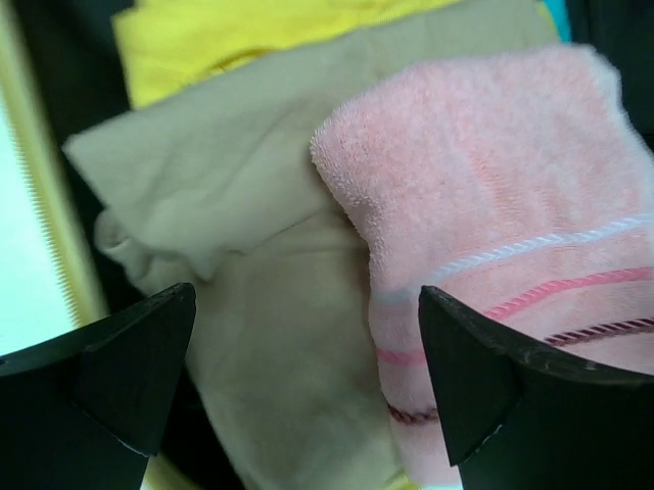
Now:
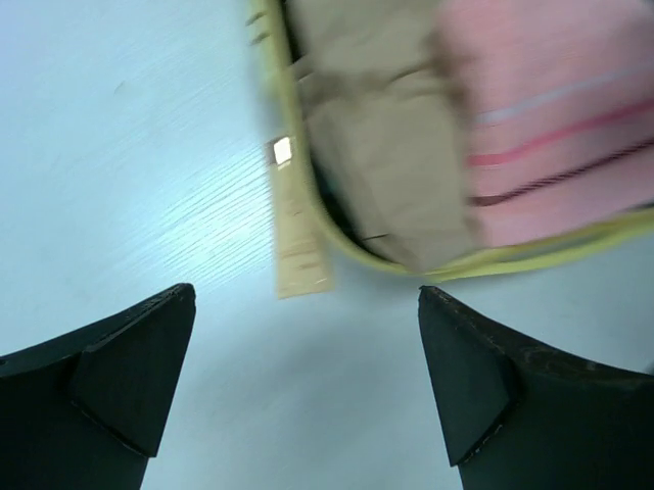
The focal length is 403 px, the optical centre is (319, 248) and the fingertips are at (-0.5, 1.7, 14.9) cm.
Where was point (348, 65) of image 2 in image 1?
[187, 237]
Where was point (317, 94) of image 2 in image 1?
[147, 267]
